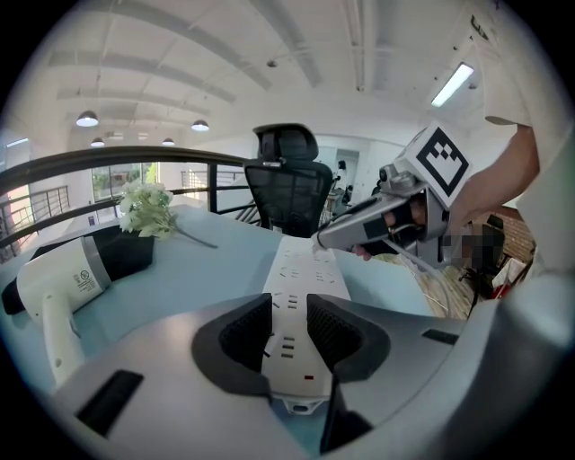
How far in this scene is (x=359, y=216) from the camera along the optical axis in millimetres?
138

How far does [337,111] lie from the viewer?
2.669 m

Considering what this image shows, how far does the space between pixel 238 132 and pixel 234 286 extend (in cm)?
504.8

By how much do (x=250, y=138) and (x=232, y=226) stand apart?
4481mm

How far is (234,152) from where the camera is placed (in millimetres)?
4020

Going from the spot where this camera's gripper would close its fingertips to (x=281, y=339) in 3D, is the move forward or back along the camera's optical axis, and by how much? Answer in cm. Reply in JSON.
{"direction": "back", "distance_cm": 2.0}

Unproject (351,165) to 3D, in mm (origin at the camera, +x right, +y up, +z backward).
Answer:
(2279, 2274, -4498)

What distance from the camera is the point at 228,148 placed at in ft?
13.271

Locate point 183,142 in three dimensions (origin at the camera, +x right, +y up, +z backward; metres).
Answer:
(-4.621, 3.711, -4.439)

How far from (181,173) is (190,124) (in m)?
2.105

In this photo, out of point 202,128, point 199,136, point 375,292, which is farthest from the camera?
point 199,136

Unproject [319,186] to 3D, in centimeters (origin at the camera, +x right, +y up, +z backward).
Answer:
(13.2, 18.4, -58.5)

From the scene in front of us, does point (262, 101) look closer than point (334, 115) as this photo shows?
No

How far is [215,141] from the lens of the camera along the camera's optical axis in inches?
163.19

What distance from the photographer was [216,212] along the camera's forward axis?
896mm

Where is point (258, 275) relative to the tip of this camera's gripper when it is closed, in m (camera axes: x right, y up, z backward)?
(-0.053, -0.016, -0.077)

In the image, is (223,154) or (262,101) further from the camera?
(262,101)

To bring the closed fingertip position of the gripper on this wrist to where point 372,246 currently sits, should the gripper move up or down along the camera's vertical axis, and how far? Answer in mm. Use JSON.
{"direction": "up", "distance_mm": 26}

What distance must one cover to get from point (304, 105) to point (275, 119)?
0.896m

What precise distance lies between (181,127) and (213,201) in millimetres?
6302

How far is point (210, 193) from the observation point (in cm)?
81.6

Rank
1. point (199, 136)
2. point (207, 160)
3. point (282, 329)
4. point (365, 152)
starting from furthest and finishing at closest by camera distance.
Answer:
point (199, 136) → point (365, 152) → point (207, 160) → point (282, 329)

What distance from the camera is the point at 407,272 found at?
0.774ft

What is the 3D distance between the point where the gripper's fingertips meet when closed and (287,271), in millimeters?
47

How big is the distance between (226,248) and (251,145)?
176.54 inches

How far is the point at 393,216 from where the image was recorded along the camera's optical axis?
122mm
